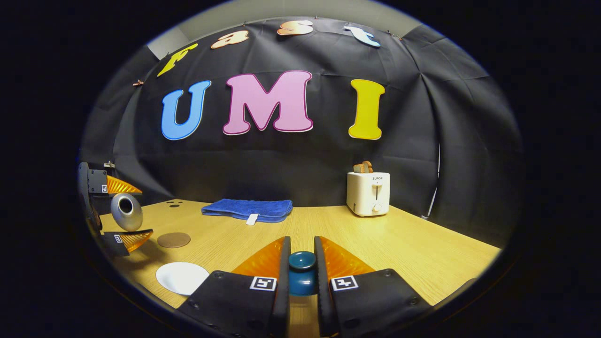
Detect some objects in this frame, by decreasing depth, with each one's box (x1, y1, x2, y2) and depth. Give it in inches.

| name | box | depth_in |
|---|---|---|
| yellow letter | [349, 79, 385, 140] | 21.9 |
| blue towel | [201, 199, 293, 223] | 20.7 |
| pink letter | [223, 70, 313, 135] | 20.7 |
| white toaster | [347, 172, 390, 217] | 17.8 |

